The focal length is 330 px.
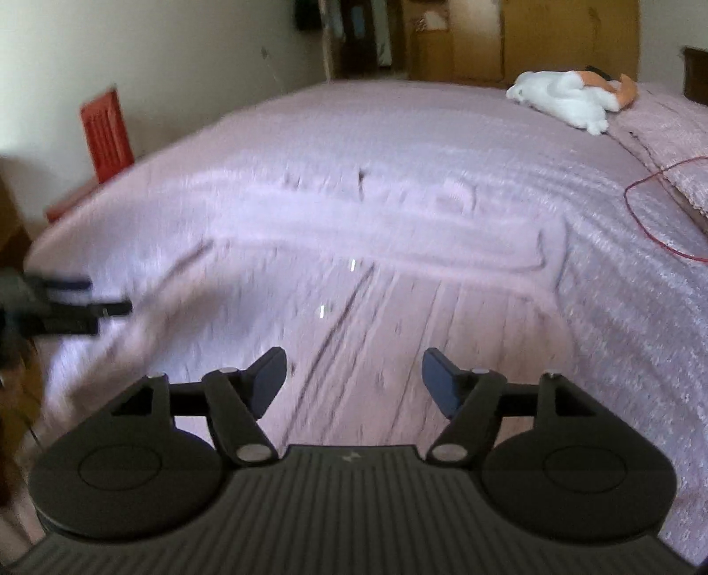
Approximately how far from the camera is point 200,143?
35.22 inches

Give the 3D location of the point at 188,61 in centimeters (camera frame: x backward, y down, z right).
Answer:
(-163.9, -146.8, -112.6)

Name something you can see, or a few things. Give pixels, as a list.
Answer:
- red cord (639, 222)

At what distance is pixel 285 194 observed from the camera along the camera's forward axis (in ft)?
1.724

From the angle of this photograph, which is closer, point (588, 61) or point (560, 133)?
point (560, 133)

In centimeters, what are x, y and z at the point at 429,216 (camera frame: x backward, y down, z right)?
(-43.9, -8.7, 9.9)

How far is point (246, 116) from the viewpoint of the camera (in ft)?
3.602

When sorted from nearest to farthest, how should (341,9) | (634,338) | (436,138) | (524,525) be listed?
(524,525) < (634,338) < (436,138) < (341,9)

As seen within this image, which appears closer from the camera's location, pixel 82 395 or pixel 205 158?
pixel 82 395

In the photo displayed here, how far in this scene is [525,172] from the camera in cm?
52.9

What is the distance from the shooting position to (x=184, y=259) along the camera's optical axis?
16.50 inches

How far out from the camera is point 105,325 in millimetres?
326

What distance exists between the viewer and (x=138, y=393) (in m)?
0.073

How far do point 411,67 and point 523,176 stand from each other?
2.670 meters

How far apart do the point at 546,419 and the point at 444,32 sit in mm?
3036

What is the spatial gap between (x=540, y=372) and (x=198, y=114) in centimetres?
239.3

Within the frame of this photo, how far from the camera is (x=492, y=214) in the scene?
0.432m

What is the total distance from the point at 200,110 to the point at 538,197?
2.241 m
